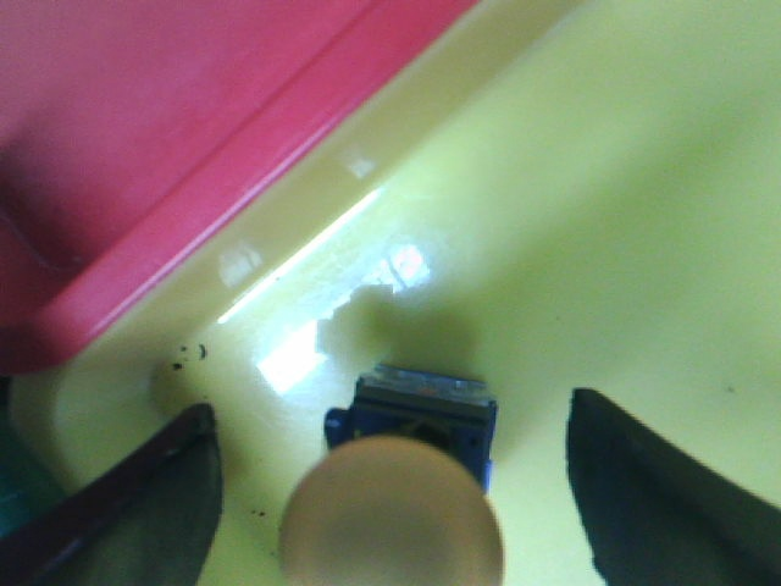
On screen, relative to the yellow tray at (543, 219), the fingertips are lower.
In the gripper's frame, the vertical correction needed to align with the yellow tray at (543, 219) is 3.2 cm up.
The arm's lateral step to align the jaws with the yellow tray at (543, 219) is 3.8 cm right.
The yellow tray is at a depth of 15.0 cm.
